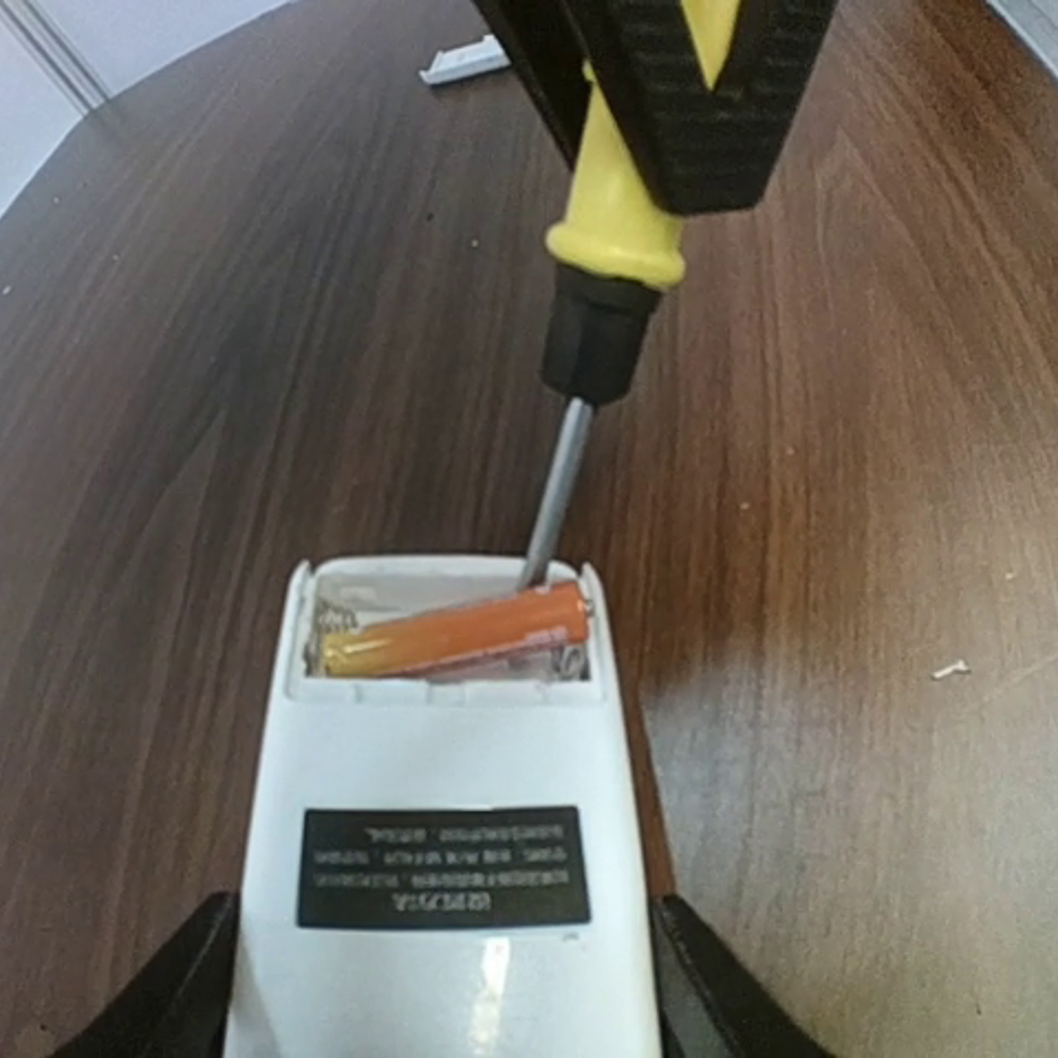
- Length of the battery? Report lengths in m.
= 0.043
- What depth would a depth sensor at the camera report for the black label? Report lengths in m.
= 0.088
